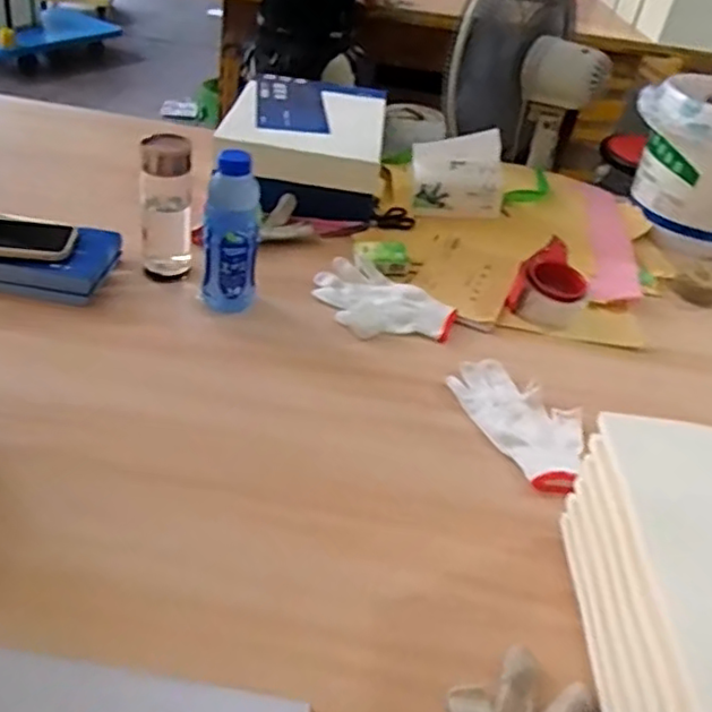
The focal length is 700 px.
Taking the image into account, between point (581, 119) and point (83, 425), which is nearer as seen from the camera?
point (83, 425)

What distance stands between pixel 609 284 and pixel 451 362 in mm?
321

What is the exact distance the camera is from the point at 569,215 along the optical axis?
1.160m

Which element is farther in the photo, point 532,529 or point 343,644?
point 532,529

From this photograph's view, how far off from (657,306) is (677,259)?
16.7 cm

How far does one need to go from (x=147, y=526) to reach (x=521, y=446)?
388mm

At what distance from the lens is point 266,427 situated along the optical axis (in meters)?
0.740

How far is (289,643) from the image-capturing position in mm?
580

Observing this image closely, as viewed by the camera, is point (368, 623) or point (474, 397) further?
point (474, 397)

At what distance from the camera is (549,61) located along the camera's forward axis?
49.92 inches

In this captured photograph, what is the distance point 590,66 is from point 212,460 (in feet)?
3.325

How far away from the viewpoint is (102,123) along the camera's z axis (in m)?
1.260

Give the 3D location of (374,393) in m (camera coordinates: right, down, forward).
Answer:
(0.020, 0.041, 0.800)

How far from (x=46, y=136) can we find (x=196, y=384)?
73.3cm

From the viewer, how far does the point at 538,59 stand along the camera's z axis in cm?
127.6

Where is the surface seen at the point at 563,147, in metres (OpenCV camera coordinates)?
(0.774, -0.782, 2.636)

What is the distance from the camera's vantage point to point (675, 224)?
1.183 metres

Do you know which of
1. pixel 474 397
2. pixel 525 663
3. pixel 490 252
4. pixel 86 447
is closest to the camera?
pixel 525 663

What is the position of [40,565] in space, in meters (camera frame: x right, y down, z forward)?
(-0.259, 0.171, 0.577)

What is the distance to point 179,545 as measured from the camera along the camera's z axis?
2.034 feet

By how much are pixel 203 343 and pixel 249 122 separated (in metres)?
0.407

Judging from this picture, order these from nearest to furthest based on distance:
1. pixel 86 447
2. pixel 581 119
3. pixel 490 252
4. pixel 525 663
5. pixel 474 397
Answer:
pixel 525 663 < pixel 86 447 < pixel 474 397 < pixel 490 252 < pixel 581 119

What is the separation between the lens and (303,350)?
2.779 feet
